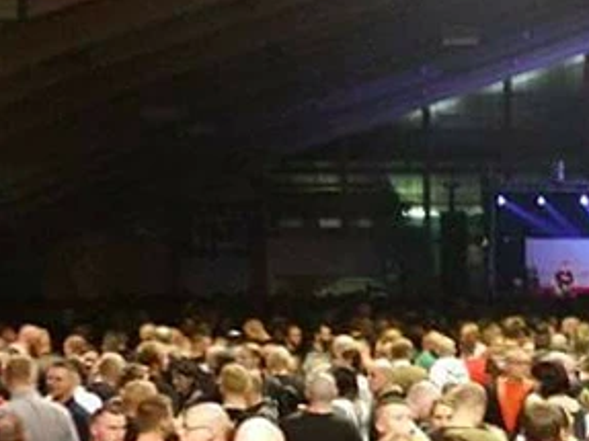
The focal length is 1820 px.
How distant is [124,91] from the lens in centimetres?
2543

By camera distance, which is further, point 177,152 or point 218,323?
point 177,152

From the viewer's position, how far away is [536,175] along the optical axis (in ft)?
117

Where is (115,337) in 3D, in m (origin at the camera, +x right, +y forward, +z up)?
(-1.73, 18.15, -1.15)

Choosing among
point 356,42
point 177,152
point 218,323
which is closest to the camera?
point 218,323

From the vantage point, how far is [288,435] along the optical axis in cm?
1016

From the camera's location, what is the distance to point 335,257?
3637 centimetres

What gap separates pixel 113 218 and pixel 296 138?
13.0 ft

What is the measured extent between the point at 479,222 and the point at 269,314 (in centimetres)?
1007

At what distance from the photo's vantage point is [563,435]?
8330mm

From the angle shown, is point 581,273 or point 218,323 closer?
point 218,323

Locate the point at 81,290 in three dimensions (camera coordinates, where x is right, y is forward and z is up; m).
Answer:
(-4.24, 37.30, -1.41)

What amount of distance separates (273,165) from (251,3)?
15.0m

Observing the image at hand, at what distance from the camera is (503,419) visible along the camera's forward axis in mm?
12130

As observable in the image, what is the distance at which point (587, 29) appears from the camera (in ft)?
109

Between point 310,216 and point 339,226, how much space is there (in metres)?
0.60

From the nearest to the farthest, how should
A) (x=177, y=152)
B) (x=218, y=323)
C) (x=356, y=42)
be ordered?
(x=218, y=323), (x=356, y=42), (x=177, y=152)

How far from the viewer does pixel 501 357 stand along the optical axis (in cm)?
1327

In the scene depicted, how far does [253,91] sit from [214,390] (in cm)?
1733

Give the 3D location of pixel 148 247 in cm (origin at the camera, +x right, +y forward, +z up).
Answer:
(-291, 3753, -55)

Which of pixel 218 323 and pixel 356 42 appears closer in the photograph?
pixel 218 323

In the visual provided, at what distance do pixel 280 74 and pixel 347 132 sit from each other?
27.1ft

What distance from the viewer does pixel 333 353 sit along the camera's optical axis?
49.1 feet
